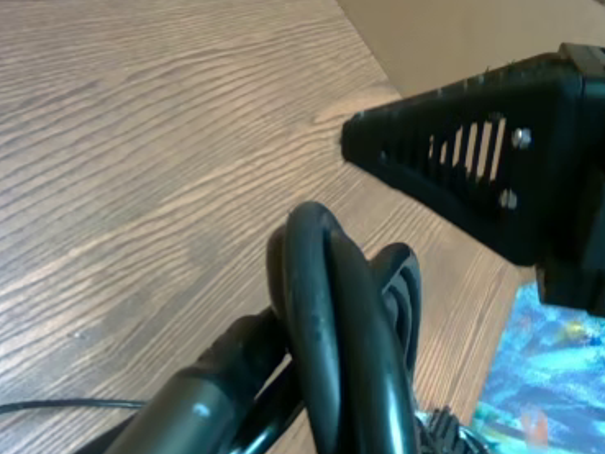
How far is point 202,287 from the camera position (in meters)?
0.490

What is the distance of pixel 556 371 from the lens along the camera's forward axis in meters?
0.987

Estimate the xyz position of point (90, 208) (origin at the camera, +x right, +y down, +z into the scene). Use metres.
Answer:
(-0.165, -0.014, 0.456)

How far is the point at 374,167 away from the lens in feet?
0.635

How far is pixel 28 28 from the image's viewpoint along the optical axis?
493 mm

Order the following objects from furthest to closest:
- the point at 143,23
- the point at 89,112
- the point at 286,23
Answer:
the point at 286,23
the point at 143,23
the point at 89,112

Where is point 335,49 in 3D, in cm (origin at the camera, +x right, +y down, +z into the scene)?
(5.2, -26.6, 81.5)

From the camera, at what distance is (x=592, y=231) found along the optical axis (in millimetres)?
146

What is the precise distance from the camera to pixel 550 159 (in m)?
0.159

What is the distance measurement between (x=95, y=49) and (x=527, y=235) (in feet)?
1.547

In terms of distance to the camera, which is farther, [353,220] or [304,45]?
[304,45]

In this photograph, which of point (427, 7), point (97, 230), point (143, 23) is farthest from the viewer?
point (427, 7)

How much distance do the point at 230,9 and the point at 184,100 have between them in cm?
18.4

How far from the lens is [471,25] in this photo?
786 millimetres

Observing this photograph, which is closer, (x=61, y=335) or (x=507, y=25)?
(x=61, y=335)

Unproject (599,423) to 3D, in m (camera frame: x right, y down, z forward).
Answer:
(0.596, 0.398, 0.976)

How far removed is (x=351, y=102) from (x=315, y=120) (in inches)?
4.03

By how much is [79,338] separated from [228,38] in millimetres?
400

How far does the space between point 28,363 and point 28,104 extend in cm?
20.7

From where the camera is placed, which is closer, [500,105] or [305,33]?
[500,105]

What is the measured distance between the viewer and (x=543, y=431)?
41.75 inches

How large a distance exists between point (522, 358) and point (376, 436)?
3.547 feet

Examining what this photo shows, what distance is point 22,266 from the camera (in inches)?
15.96
